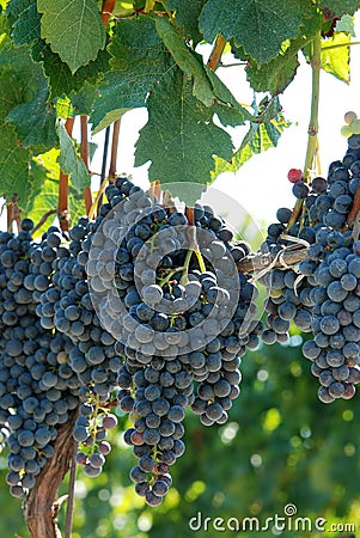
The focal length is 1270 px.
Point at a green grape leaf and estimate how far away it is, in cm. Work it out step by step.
Position in the image: (180, 134)
Edges: (170, 73), (193, 202)
Span in pixels = √((193 - 170)² + (202 - 73)²) = 131 px
Actual span ≈ 8.8 cm
Distance = focal length · actual span / span in pixels = 1270 · 8.8 / 131 = 85.3 cm
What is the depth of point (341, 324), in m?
0.763
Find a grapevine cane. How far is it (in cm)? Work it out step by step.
Position in the image: (313, 118)
Edges: (287, 228), (318, 32)
Span in pixels = √((318 - 287)² + (228 - 32)²) = 198 px
Actual span ≈ 13.7 cm
Distance = focal length · actual span / span in pixels = 1270 · 13.7 / 198 = 87.9 cm
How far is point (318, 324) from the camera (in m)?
0.770
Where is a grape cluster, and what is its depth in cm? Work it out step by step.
Position in the image: (169, 322)
Edges: (157, 200), (162, 499)
Span in pixels = √((162 - 157)² + (499 - 200)²) = 299 px
Actual span ≈ 19.8 cm
Distance = focal length · actual span / span in pixels = 1270 · 19.8 / 299 = 84.1 cm
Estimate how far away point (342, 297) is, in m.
0.758
